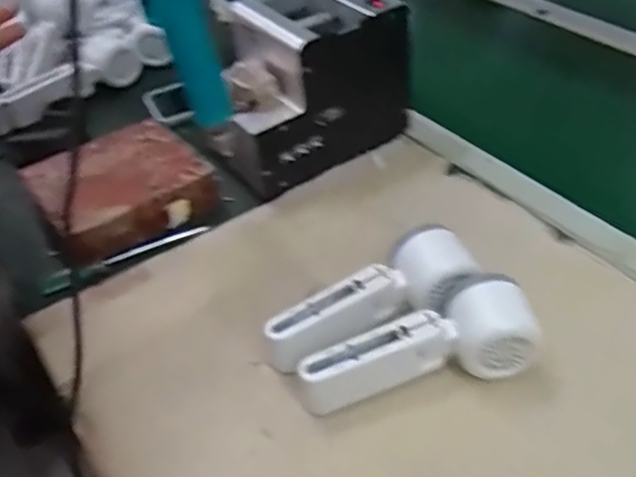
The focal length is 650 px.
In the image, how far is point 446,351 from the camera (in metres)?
0.453

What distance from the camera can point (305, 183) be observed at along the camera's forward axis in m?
0.637

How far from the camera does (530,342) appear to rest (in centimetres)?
42.7

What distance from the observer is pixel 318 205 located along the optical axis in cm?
60.9

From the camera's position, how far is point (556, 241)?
0.546 metres

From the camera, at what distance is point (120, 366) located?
47.8cm

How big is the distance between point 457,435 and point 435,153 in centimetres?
31.4

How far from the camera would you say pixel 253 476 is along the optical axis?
0.418 metres

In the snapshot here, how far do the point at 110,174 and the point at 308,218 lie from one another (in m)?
0.185

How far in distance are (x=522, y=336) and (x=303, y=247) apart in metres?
0.221

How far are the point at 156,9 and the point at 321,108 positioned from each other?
0.618ft

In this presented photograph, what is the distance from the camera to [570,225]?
560mm

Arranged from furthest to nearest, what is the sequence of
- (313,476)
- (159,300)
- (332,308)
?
(159,300) → (332,308) → (313,476)

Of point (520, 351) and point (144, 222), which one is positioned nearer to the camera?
point (520, 351)

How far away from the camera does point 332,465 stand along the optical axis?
1.375ft

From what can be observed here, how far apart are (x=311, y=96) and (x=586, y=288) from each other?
0.285 meters

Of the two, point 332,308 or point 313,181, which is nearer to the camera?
point 332,308

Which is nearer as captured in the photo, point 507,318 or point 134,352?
point 507,318

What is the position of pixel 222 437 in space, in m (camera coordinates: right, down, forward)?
(-0.064, 0.134, 0.440)

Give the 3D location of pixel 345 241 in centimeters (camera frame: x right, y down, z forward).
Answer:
(2.5, 0.3, 58.6)

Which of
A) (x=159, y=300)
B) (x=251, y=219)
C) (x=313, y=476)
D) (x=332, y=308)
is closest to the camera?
(x=313, y=476)

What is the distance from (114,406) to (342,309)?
17.2 centimetres

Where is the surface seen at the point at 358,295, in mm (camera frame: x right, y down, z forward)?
(30, 41, 471)
